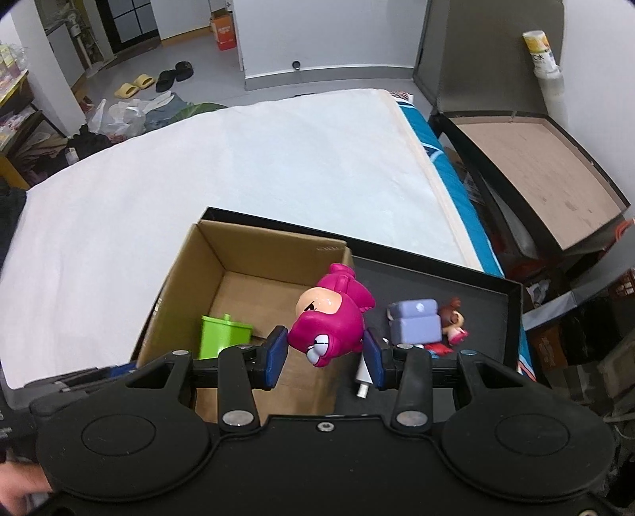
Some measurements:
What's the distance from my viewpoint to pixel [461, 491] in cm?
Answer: Relative to the camera, pixel [461, 491] sits at a depth of 3.5 cm.
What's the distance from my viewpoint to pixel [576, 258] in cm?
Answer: Relative to the camera, pixel [576, 258] sits at a depth of 58.0 cm.
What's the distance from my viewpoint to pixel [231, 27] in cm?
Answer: Relative to the camera, pixel [231, 27] sits at a depth of 143.1 cm.
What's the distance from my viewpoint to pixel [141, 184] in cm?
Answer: Relative to the camera, pixel [141, 184] sits at a depth of 42.2 cm.
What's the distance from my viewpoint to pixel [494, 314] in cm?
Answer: Relative to the camera, pixel [494, 314] sits at a depth of 31.4 cm.
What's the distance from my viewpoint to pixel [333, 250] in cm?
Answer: Relative to the camera, pixel [333, 250] sits at a depth of 25.4 cm.
